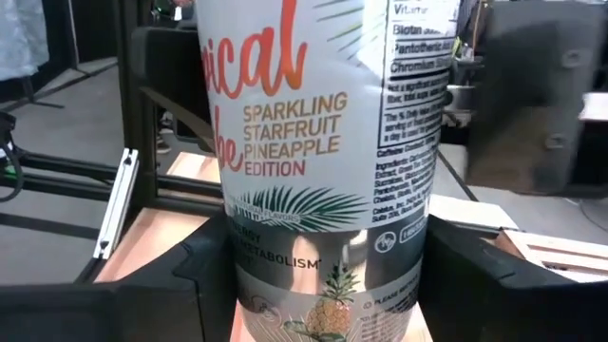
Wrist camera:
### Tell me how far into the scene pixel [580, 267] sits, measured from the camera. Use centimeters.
It's about 32.3 centimeters away.

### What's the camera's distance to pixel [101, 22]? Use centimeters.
That's 292.7 centimeters.

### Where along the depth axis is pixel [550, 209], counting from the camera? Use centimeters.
That's 247.2 centimeters.

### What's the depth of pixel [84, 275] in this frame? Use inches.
Maybe 14.7 inches.

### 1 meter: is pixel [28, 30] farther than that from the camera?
Yes

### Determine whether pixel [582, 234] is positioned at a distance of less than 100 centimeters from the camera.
No

